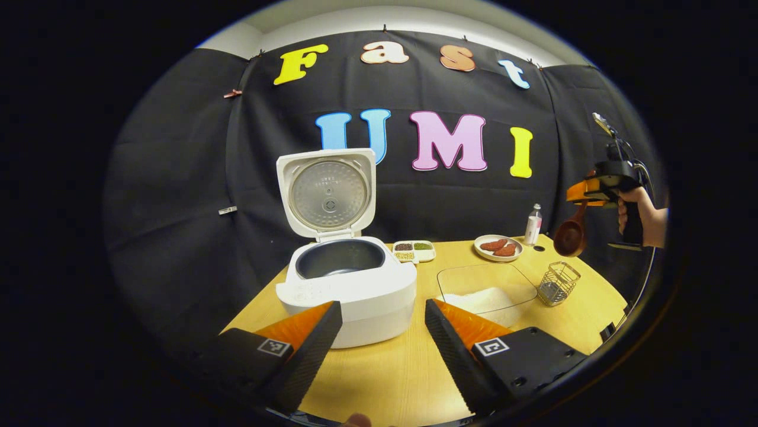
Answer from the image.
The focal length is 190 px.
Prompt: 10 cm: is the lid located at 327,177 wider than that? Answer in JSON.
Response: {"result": true}

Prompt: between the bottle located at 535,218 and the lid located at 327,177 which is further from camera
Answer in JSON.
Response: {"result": "bottle"}

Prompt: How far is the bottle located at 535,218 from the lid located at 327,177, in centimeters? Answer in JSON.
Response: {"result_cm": 79.4}

